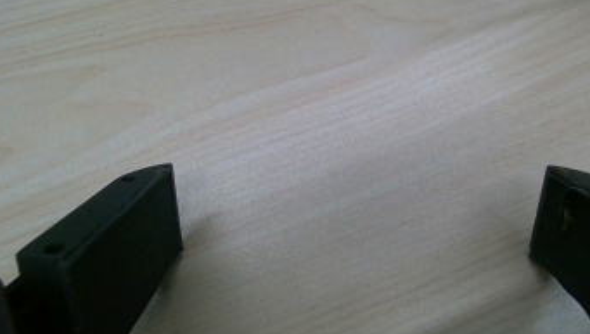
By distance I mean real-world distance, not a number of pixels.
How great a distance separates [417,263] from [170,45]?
109 millimetres

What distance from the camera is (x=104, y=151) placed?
0.386 feet

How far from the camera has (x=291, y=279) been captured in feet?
0.32

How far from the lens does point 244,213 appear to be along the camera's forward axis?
10.6 centimetres

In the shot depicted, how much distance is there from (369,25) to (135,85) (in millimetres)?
83

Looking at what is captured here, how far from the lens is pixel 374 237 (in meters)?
0.10

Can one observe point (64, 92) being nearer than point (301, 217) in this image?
No

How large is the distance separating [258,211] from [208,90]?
0.05m

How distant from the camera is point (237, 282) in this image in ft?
0.32

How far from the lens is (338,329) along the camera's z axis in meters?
0.09

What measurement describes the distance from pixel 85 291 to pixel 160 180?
26mm

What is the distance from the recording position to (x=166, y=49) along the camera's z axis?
134mm

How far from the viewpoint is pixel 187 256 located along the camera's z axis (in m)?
0.10

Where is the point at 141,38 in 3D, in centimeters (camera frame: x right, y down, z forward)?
(-5.5, -4.6, 13.7)

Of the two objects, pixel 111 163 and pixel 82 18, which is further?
pixel 82 18

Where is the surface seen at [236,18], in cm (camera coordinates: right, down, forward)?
(-2.1, -5.5, 13.9)

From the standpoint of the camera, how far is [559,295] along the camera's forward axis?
0.297 ft

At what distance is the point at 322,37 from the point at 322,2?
17 mm

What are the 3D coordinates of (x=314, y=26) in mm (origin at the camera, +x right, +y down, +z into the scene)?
(7, -51, 134)

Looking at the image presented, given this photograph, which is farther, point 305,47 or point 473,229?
point 305,47

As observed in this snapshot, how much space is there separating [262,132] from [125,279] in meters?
0.06
